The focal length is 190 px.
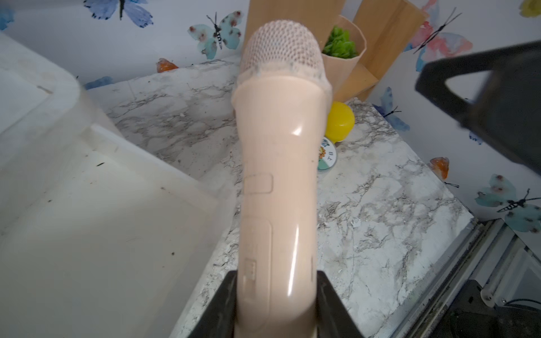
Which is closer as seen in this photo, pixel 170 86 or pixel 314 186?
pixel 314 186

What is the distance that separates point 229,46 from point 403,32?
1.435ft

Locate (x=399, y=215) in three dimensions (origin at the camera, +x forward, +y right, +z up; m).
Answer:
(0.441, 0.297, -0.093)

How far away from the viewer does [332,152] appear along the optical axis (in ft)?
1.193

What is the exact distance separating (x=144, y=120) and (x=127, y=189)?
0.304 meters

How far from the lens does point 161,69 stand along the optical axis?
504mm

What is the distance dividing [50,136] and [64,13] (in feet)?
1.269

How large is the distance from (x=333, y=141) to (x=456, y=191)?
0.439m

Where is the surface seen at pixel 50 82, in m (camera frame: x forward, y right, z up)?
(0.133, -0.157, 0.059)

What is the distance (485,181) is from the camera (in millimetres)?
473

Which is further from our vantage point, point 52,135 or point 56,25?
point 56,25

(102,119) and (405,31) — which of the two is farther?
(405,31)

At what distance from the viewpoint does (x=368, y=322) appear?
335 millimetres

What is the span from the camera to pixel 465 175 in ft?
1.650

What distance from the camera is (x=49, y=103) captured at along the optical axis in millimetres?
129

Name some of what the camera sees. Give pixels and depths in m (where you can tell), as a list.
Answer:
- yellow ball (339, 121): 0.362 m
- pulled-out drawer (102, 234)

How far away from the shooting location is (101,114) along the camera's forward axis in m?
0.174

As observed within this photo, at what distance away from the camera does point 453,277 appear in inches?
15.73
